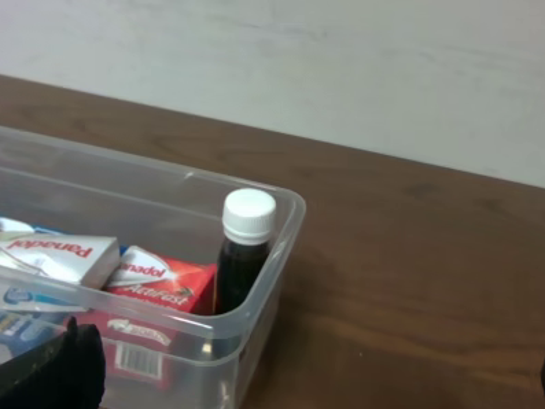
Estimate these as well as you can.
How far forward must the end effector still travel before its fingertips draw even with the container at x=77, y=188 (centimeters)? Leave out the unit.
24.1
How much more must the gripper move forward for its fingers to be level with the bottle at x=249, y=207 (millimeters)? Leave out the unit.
154
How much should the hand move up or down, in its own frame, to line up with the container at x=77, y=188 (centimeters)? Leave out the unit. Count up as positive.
-6.2
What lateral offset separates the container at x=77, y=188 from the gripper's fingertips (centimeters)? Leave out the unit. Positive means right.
-19.1
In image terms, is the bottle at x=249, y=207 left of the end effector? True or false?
True
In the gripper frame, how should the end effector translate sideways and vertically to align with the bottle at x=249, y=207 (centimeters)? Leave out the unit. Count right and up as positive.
(-4.2, -3.6)
